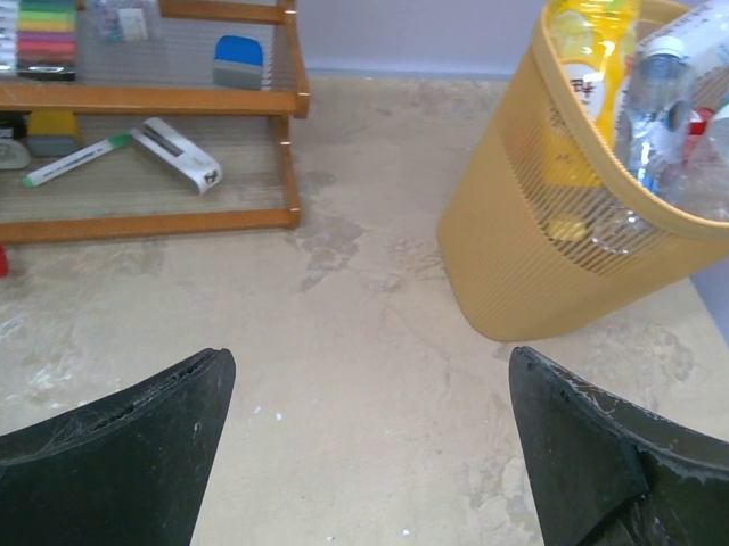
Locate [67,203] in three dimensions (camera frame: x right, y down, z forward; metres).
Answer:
(-0.314, -0.074, 0.538)

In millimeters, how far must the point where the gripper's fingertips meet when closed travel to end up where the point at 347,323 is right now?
405

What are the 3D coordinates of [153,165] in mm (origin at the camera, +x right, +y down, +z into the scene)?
(-243, -124, 580)

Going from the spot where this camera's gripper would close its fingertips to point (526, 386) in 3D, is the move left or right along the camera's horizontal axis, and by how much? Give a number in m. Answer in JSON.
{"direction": "right", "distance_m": 0.041}

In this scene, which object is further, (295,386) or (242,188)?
(242,188)

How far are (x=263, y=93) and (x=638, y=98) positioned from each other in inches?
13.08

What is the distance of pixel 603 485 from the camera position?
8.1cm

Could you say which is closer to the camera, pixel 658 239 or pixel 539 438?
pixel 539 438

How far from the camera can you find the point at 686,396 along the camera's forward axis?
0.61 metres

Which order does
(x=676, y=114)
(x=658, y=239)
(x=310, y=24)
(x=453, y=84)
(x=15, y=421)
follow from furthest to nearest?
(x=453, y=84), (x=310, y=24), (x=15, y=421), (x=676, y=114), (x=658, y=239)

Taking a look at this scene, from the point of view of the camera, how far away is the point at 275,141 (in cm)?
63.5

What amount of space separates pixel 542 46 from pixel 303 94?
0.21 metres

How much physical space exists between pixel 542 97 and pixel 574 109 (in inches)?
1.76

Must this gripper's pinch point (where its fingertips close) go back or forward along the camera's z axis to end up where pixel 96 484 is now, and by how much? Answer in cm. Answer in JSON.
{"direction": "back", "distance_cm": 6.7}

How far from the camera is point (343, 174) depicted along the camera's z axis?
2.124 ft

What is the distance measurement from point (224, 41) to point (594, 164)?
0.35m

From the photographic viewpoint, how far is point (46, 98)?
41.2cm

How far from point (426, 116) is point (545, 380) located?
67.7cm

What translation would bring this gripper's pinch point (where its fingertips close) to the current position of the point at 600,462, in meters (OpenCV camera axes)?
(0.039, 0.007, -0.067)

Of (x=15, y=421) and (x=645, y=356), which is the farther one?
(x=645, y=356)

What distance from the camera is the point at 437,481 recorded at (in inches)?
19.36

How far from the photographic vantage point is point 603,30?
34.7 centimetres

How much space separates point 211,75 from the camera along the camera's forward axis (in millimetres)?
463

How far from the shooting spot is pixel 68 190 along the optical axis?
54.3 cm

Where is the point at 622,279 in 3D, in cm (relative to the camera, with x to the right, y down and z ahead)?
(22.3, 0.5, 40.9)

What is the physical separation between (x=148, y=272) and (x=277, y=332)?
0.15 m

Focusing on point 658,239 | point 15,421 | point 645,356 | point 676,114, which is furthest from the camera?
point 645,356
